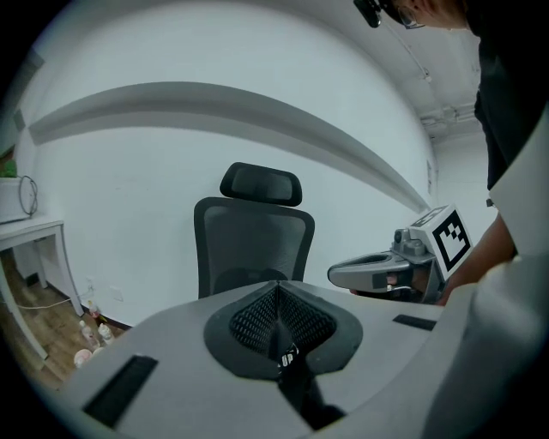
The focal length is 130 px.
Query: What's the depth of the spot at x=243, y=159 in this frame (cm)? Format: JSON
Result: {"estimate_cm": 57.0}
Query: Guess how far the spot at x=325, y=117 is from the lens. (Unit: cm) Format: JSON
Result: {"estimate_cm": 51.3}
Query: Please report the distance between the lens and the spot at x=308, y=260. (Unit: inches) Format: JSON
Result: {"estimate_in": 29.0}
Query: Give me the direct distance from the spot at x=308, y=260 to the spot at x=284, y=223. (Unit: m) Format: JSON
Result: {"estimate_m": 0.321}
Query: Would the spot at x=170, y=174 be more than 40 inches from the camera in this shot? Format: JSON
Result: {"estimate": false}
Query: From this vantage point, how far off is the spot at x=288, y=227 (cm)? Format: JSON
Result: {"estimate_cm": 57.5}
